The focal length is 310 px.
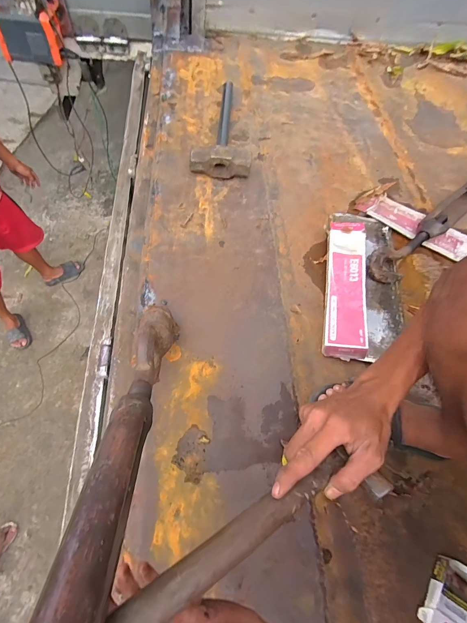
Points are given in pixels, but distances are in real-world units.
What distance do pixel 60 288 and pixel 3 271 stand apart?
462 millimetres

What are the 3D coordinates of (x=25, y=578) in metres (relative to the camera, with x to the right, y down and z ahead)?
(-0.851, 1.088, 1.160)

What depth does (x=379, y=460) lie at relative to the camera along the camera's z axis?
1.006ft

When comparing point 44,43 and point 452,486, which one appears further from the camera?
point 44,43

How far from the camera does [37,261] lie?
1755mm

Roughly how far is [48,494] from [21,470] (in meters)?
0.181

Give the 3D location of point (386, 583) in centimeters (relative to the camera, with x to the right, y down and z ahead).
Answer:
(21.3, 38.8, 44.7)

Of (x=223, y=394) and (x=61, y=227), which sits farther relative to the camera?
(x=61, y=227)

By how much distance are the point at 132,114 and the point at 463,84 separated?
3.580 feet

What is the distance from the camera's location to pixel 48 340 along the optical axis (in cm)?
172.2

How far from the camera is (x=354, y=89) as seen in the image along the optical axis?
1.096m

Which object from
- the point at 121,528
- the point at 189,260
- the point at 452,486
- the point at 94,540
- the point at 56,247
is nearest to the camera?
the point at 94,540

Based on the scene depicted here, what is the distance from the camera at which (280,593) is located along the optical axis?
43.1cm

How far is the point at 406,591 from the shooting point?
444 mm

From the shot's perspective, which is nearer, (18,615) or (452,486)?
(452,486)

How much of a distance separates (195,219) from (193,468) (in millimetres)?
543

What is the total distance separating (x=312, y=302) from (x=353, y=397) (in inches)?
13.95

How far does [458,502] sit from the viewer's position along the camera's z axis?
0.517 m

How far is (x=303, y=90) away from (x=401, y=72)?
37.0 centimetres

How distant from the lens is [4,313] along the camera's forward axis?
164.3cm

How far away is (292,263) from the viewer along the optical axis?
73.4 centimetres

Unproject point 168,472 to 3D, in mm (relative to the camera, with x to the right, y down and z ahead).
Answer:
(-109, 263, 491)

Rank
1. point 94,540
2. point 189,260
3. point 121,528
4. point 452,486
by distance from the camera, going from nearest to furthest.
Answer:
point 94,540, point 121,528, point 452,486, point 189,260
